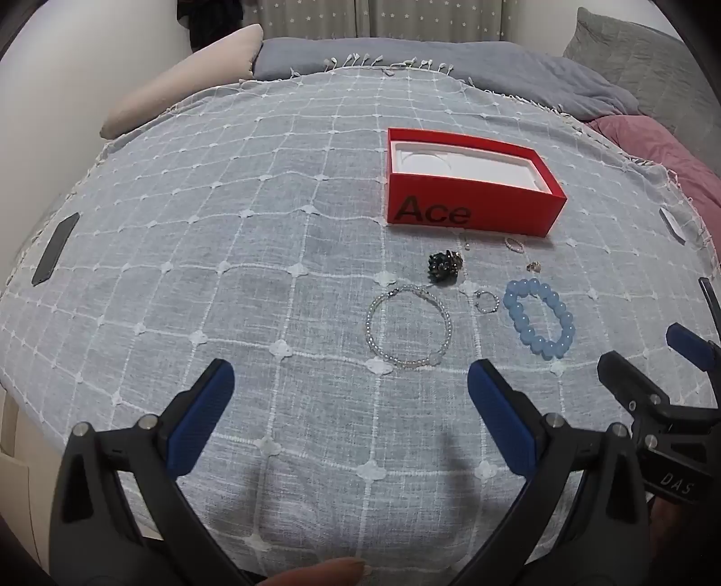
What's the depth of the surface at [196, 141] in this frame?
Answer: 0.420 meters.
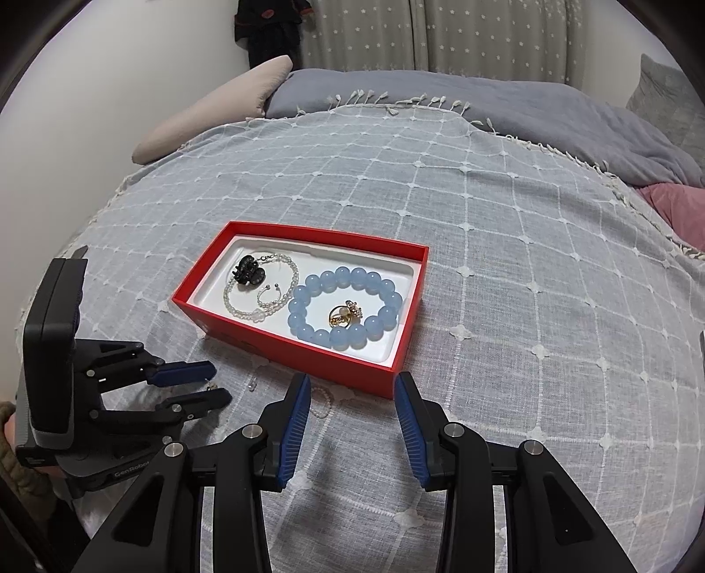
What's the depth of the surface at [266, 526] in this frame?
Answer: 0.129 meters.
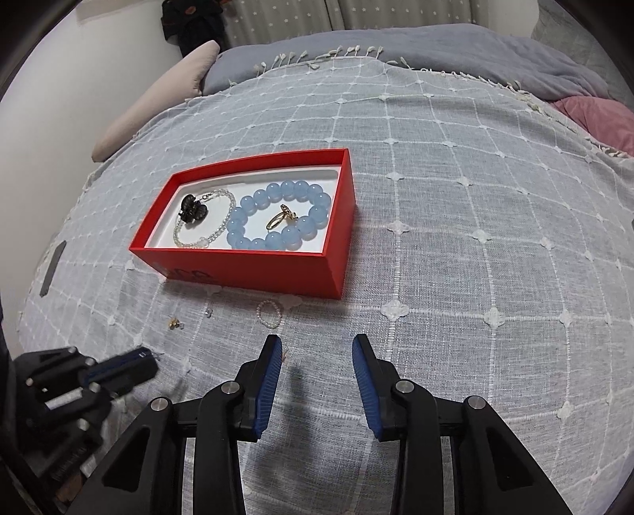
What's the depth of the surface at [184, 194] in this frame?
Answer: 0.210 meters.
